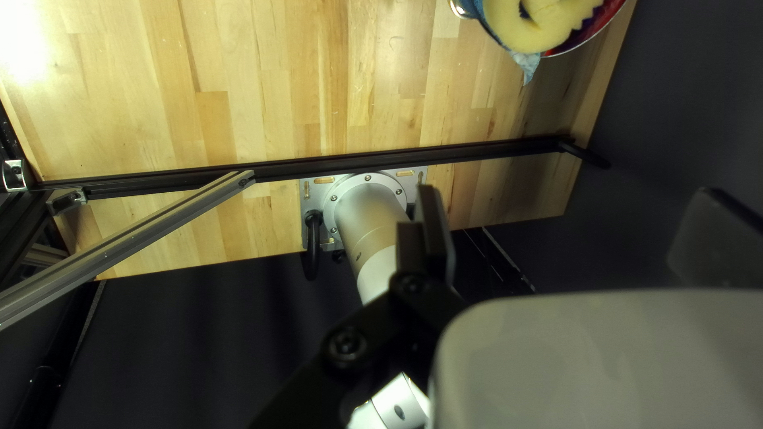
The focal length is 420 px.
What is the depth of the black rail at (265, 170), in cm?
55.3
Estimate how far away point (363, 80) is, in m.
0.525
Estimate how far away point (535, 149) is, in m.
0.641
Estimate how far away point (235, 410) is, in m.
0.656
